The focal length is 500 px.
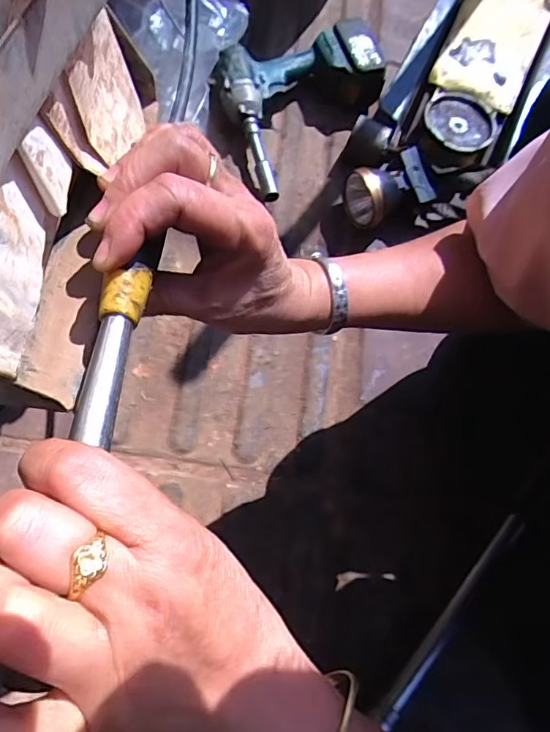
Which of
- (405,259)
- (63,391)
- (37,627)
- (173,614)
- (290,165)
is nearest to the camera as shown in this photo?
(37,627)

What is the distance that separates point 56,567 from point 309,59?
2.702 ft

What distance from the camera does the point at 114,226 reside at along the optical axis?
0.208 meters

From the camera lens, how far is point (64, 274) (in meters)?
0.242

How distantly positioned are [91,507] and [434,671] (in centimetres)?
51.1

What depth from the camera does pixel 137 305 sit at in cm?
21.6

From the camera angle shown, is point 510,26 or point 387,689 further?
point 510,26

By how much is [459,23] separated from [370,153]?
11.39 inches

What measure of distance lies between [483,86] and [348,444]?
0.601 metres

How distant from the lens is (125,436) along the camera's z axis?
56.9cm

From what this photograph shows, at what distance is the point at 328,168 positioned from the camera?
763 mm

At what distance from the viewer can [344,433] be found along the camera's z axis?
610mm

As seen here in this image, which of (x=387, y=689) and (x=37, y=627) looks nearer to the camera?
(x=37, y=627)

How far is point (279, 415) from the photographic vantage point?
610mm

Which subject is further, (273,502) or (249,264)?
(273,502)

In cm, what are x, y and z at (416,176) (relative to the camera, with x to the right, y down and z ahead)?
(19.4, -26.0, 68.5)

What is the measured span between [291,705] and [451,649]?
0.417 metres

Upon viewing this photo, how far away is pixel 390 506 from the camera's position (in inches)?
22.70

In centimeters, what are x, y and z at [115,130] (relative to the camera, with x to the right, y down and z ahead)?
(-8.0, -11.8, 25.0)

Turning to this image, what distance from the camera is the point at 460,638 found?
1.741ft

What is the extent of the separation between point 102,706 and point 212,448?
0.436 meters

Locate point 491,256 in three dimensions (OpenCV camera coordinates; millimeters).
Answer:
(137, -70, 317)

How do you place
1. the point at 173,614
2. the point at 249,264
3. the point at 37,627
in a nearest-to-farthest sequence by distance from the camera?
the point at 37,627 → the point at 173,614 → the point at 249,264
